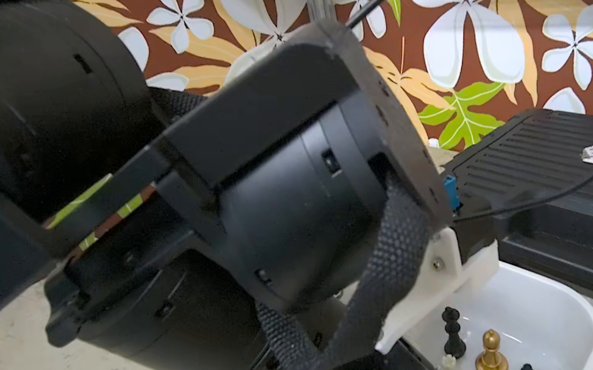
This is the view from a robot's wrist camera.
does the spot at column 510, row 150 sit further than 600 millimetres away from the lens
No.
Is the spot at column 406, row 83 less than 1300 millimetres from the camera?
Yes.
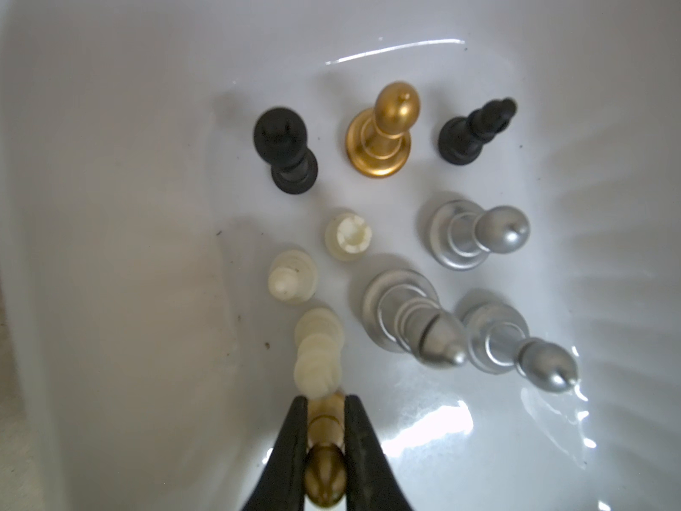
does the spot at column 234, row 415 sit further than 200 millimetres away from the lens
No.
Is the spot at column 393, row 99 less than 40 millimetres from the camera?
No.
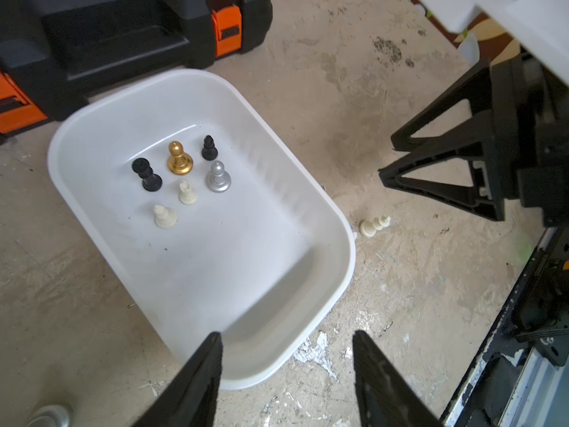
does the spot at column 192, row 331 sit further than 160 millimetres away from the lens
Yes.
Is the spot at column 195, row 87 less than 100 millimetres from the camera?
No.
